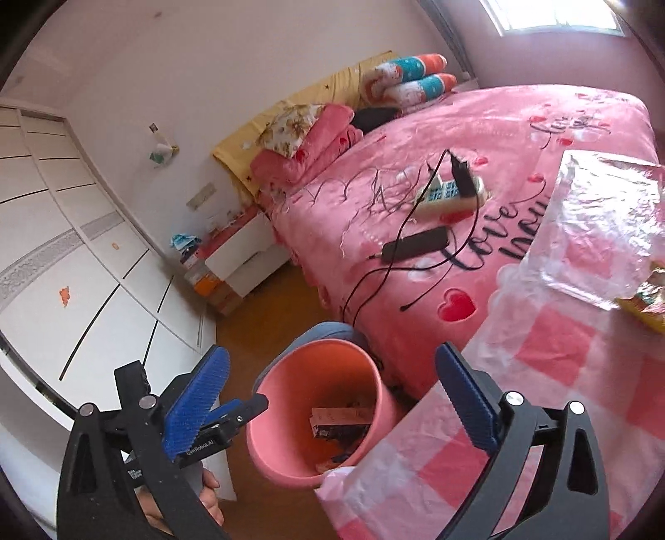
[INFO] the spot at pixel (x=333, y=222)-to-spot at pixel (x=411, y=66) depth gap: 58.1 cm
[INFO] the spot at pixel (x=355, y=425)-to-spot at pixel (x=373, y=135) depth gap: 104.0 cm
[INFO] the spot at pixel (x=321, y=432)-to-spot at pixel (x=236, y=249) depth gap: 118.0 cm
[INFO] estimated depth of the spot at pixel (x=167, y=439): 5.3 cm
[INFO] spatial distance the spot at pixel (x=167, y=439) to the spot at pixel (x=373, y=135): 167.4 cm
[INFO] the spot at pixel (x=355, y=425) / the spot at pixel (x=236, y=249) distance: 140.2 cm
